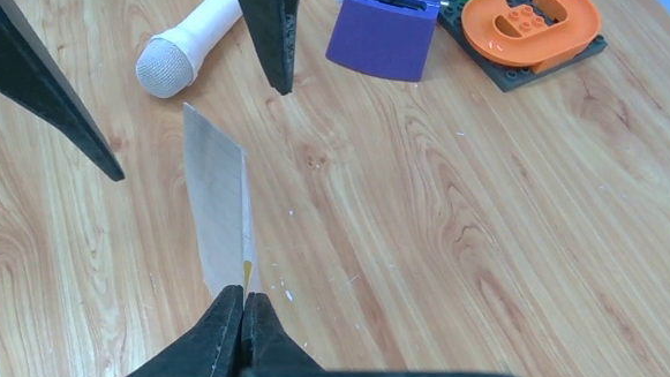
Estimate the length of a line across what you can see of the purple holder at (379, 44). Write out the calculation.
Real size ≈ 8.0 cm
Edge pixels: (342, 4), (434, 27)
Size in the image = sqrt((434 - 342)^2 + (27 - 4)^2) = 95 px
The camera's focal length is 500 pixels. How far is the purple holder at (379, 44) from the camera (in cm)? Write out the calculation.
Distance = focal length * real size / size in the image = 500 * 8.0 / 95 = 42.1 cm
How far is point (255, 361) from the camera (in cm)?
9.1
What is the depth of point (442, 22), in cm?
49.7
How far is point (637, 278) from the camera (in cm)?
38.3
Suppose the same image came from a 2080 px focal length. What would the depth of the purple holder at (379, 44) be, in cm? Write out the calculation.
Distance = focal length * real size / size in the image = 2080 * 8.0 / 95 = 175.2 cm
